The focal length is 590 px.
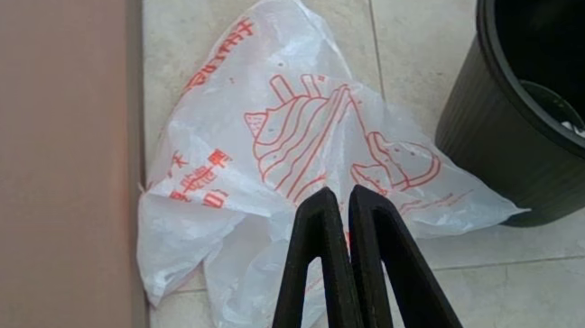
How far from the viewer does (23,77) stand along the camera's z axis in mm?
436

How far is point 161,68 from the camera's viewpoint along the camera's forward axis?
2.576 feet

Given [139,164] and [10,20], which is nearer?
[10,20]

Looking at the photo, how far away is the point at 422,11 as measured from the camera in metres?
0.840

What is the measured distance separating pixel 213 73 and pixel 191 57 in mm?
122

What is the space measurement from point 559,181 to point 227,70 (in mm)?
372

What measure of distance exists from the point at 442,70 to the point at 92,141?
46.6 centimetres

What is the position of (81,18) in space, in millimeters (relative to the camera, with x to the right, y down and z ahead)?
(-199, -135, 577)

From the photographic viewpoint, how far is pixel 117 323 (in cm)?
54.8

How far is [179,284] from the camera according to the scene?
62.7cm

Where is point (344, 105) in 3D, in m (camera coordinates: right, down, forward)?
(0.055, -0.063, 0.672)

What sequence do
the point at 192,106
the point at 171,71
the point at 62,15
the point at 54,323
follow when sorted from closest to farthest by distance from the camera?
1. the point at 54,323
2. the point at 62,15
3. the point at 192,106
4. the point at 171,71

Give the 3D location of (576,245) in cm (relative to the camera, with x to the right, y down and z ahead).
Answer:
(33.5, 9.7, 69.9)

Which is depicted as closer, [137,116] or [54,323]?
[54,323]

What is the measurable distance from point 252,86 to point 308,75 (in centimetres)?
6.8

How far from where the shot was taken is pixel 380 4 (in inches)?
33.14

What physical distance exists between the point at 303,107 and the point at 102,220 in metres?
0.260

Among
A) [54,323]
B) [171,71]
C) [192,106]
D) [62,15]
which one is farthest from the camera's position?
[171,71]

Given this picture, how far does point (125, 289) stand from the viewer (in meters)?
0.581

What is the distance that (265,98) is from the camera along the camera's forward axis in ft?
2.278

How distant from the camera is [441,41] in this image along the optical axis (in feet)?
2.695

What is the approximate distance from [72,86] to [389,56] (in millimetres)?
431
